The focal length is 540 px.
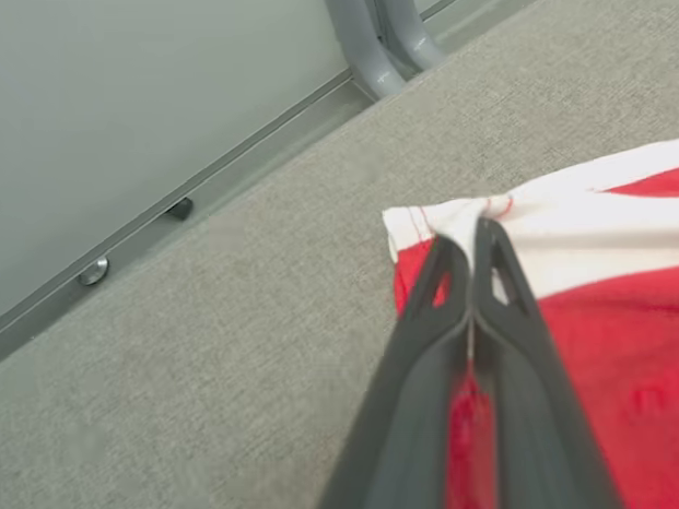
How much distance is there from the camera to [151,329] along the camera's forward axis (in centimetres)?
21.0

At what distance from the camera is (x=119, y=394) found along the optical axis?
0.200 metres

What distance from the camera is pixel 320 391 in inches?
7.08

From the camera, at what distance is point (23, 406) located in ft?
0.689

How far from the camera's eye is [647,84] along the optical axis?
7.59 inches

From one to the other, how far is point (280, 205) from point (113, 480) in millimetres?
105

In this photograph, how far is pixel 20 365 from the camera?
0.220 meters

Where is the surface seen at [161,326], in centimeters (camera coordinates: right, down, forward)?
(-6.1, 2.5, 20.9)

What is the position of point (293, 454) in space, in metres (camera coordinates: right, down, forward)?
(-0.013, 0.061, 0.175)

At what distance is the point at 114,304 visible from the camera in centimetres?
21.9

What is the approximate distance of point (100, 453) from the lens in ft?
0.629

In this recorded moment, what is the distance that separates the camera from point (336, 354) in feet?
0.604

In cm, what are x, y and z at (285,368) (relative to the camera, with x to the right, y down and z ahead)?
(-1.6, 3.7, 18.7)
